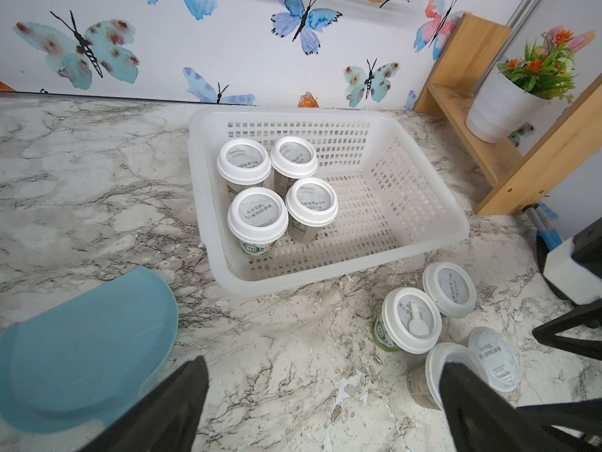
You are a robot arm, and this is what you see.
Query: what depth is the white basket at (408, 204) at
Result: 0.408m
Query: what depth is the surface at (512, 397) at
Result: 0.323m
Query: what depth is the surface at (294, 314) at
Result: 0.333m
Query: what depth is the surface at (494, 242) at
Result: 0.482m
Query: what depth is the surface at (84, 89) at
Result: 0.484m
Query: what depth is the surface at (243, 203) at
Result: 0.303m
